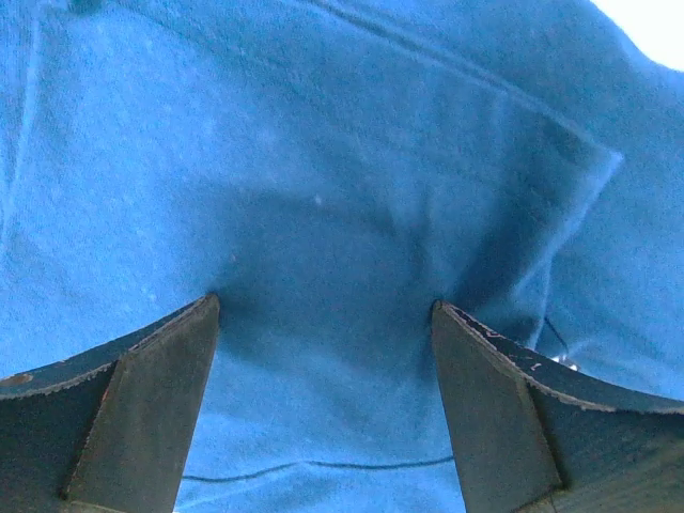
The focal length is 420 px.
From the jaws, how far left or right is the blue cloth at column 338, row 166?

Right: 0.005 m.

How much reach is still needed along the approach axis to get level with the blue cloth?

0.021 m.

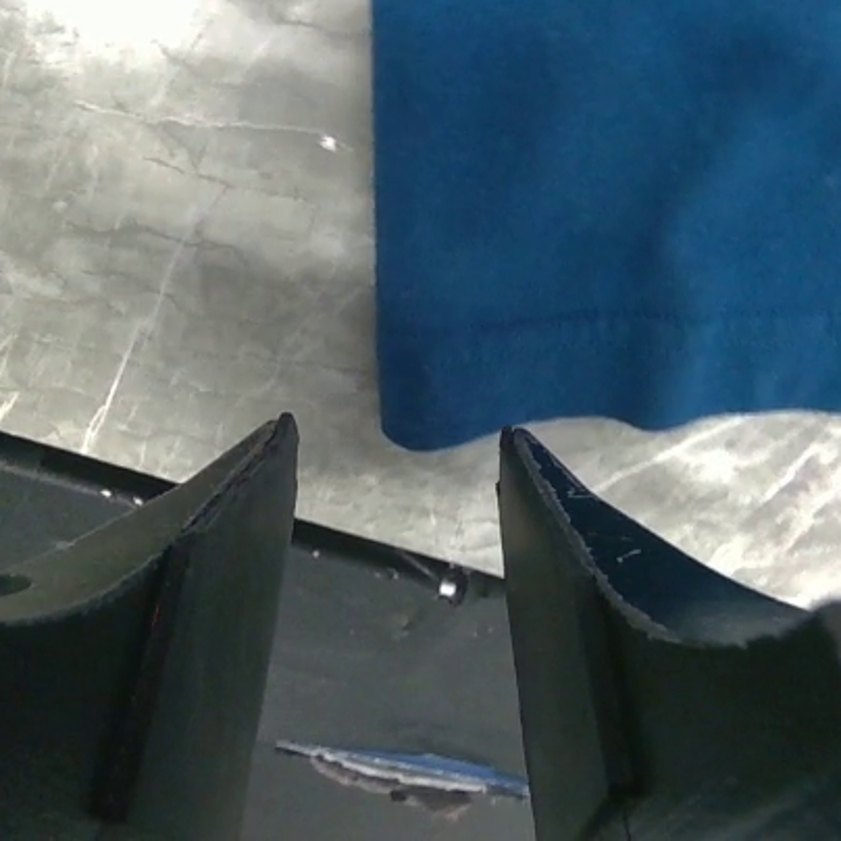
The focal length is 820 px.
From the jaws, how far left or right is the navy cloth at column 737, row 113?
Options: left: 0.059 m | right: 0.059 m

right: 0.059 m

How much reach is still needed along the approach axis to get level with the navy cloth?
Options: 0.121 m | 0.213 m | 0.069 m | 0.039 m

0.039 m

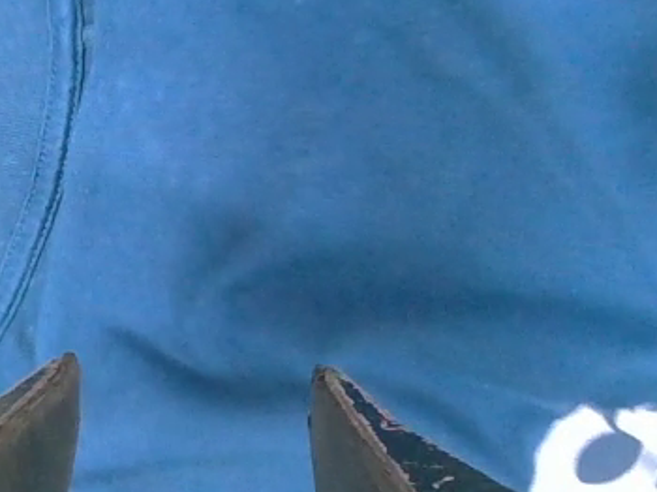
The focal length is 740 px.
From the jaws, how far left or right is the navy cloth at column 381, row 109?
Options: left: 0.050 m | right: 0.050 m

right: 0.050 m

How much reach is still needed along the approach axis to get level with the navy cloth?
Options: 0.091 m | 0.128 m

0.091 m

